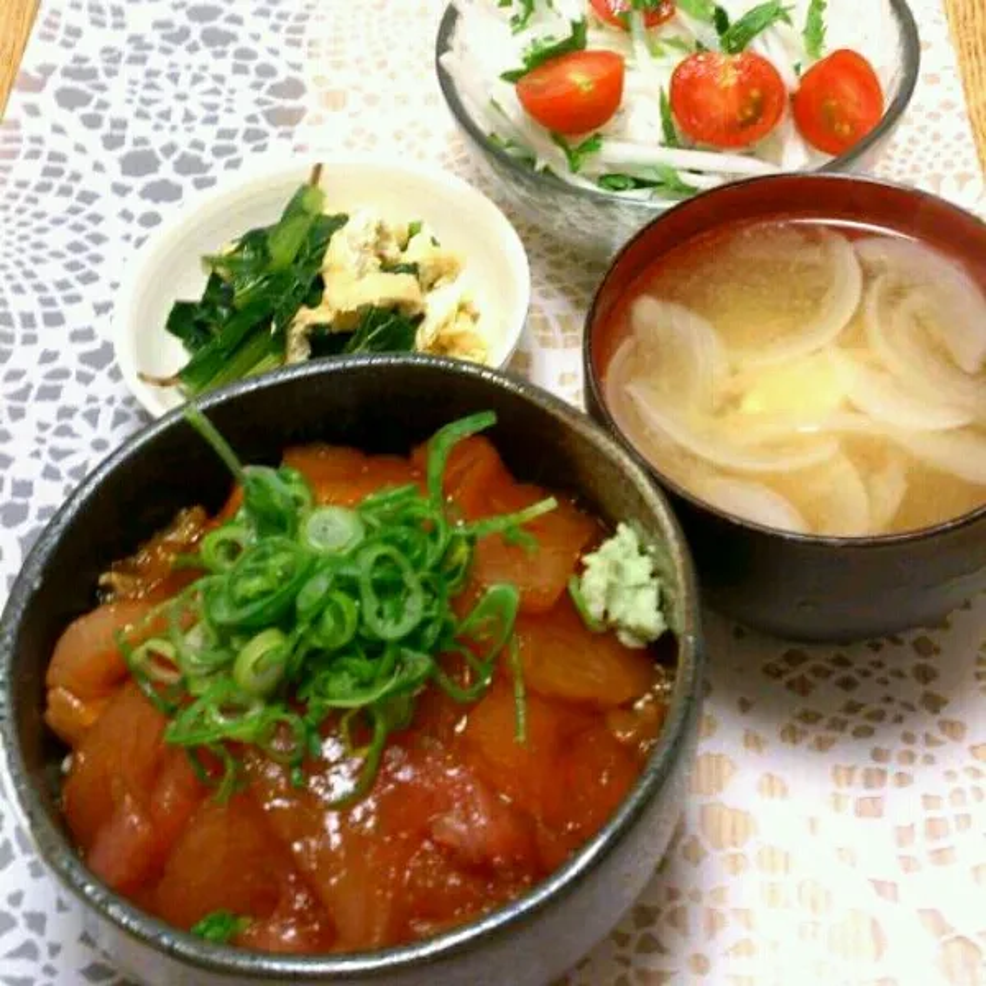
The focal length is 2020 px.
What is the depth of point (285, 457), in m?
0.46
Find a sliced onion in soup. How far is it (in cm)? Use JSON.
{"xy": [718, 444], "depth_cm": 48.2}
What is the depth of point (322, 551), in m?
0.43
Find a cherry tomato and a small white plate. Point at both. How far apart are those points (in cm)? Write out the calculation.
Cherry tomato: at (727, 97), depth ≈ 56.1 cm
Small white plate: at (265, 207), depth ≈ 58.1 cm
Gap across the image ≈ 13.4 cm
Depth gap = 58.1 - 56.1 = 2.0 cm
Distance = sqrt(gap across the image^2 + depth gap^2) = sqrt(13.4^2 + 2.0^2) = 13.5 cm
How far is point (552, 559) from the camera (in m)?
0.44
